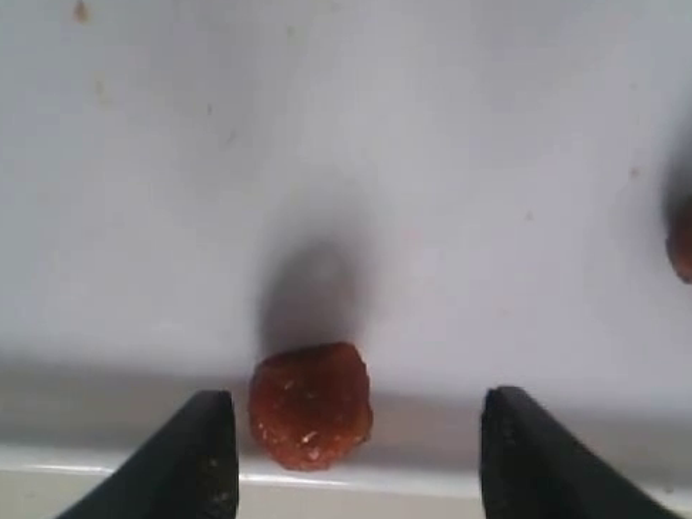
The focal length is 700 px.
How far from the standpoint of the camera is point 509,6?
140mm

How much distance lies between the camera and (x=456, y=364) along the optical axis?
0.524 ft

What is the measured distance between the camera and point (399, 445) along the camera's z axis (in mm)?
163

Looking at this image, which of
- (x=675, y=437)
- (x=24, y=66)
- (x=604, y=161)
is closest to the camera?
(x=24, y=66)

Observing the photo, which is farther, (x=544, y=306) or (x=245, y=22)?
(x=544, y=306)

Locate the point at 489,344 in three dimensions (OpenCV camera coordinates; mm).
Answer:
(33, 19, 160)

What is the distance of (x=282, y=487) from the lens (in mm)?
161

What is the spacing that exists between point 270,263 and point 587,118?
7.4cm

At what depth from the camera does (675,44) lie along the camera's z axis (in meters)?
0.148

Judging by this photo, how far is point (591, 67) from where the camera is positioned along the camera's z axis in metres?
0.146

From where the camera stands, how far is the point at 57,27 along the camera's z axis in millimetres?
129

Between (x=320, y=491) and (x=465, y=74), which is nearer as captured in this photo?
(x=465, y=74)

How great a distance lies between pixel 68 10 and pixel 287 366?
0.260 ft

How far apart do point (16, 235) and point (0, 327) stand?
0.77 inches

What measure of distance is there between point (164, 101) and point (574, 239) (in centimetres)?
9.2

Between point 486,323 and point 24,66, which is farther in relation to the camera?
point 486,323

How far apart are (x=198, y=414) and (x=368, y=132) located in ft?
0.219

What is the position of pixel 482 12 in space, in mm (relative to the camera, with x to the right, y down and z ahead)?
(27, -49, 140)

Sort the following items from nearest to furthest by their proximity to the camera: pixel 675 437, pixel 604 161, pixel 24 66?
pixel 24 66, pixel 604 161, pixel 675 437

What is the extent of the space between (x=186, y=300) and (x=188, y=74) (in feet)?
0.150

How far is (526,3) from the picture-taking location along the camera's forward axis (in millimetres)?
140

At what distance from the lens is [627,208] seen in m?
0.156

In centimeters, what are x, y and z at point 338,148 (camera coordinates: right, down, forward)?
(-0.1, -2.3, 14.2)
